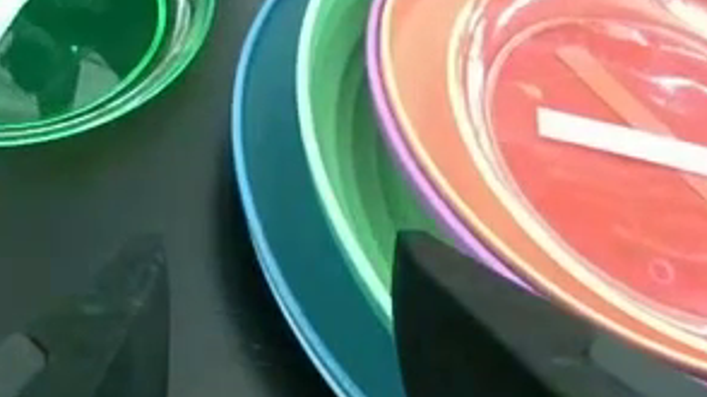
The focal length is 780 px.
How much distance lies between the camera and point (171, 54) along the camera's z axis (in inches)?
10.56

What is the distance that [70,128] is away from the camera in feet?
0.777

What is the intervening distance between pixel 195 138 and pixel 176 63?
2.8 centimetres

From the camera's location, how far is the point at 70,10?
0.273m

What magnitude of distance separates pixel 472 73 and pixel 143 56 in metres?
0.112

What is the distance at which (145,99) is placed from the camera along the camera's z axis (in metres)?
0.250

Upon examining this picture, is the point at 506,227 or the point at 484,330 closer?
the point at 484,330

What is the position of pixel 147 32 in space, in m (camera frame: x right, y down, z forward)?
(-0.075, -0.061, 0.275)

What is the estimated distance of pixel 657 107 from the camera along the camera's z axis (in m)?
0.280

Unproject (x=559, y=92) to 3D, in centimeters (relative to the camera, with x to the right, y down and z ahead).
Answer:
(6.5, -3.5, 27.0)

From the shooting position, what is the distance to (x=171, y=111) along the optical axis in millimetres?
261

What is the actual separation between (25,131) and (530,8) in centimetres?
17.4

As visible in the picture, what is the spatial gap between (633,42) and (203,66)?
0.491 ft

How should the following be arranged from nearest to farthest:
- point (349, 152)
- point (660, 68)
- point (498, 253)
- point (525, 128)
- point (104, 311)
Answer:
point (104, 311)
point (498, 253)
point (349, 152)
point (525, 128)
point (660, 68)

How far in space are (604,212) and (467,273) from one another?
164mm

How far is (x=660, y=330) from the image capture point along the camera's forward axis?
0.679 ft

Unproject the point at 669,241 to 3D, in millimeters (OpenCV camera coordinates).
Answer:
(89, 12, 247)

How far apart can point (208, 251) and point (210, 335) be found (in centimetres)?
2.7

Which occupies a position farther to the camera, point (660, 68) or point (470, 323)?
point (660, 68)

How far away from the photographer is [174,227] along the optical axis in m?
0.236

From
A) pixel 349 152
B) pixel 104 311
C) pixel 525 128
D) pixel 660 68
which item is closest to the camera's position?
pixel 104 311

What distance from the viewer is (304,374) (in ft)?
0.726

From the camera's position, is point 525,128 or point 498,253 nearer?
point 498,253
